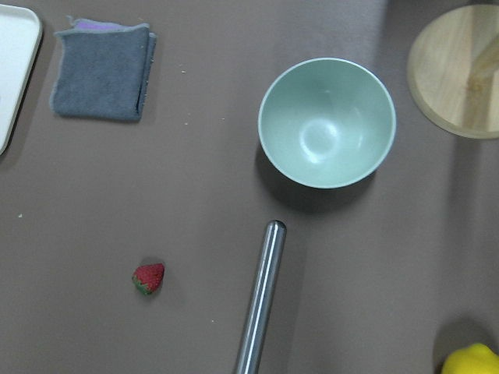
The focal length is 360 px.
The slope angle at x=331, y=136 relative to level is 1°.
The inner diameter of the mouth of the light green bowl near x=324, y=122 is 126 millimetres.
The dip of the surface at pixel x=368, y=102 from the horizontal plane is 63°.
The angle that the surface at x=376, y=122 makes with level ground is 60°.
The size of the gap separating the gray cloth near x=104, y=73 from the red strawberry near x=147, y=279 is 175 millimetres.
